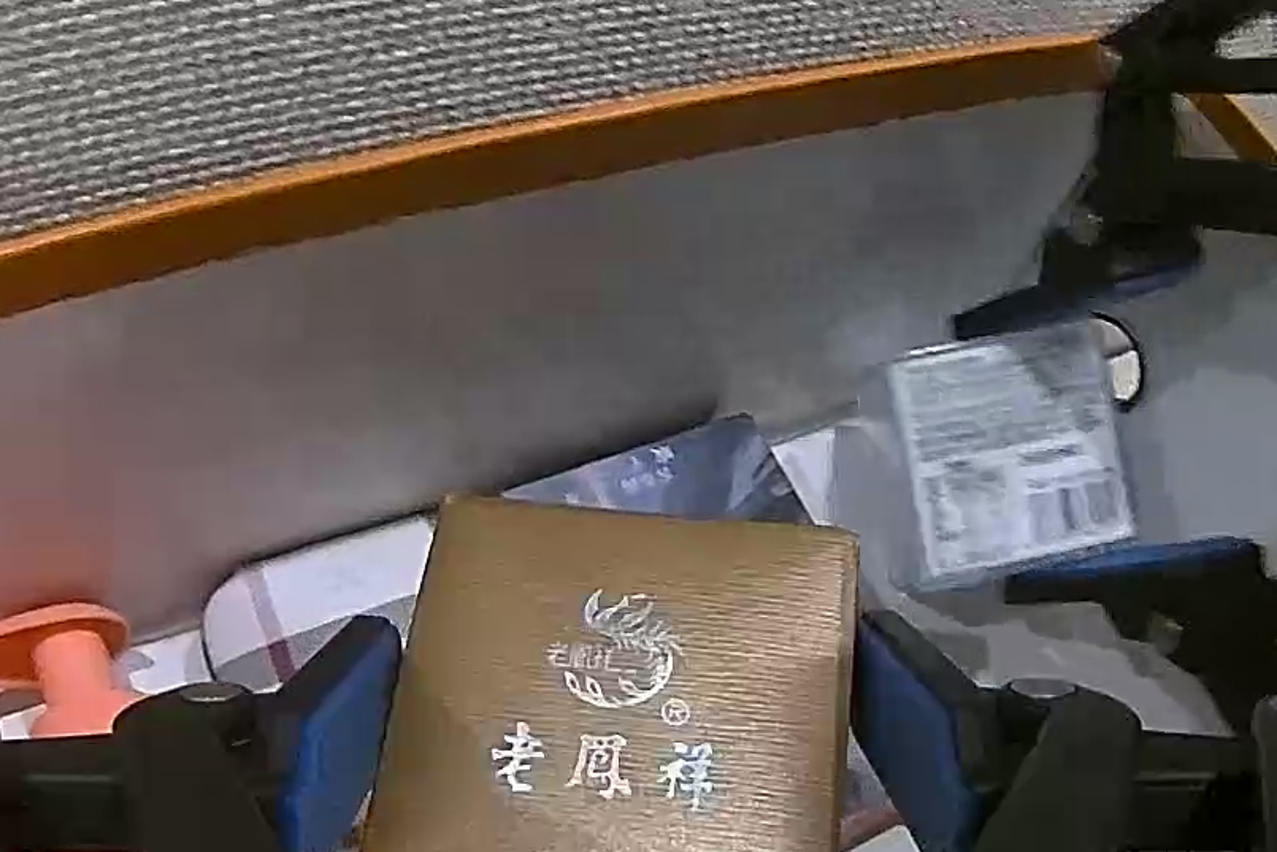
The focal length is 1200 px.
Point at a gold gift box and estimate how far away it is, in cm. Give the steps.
Pixel: (614, 727)
Endpoints: (391, 716), (843, 756)
Size in the image = √((843 - 391)² + (756 - 716)²) = 454 px
True size ≈ 5.1 cm
Depth = focal length · true size / size in the image = 1200 · 5.1 / 454 = 13.5 cm
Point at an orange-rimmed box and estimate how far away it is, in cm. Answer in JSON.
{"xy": [253, 219], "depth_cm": 16.2}
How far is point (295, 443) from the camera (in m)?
0.204
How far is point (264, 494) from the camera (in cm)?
21.0
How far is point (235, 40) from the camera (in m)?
0.171
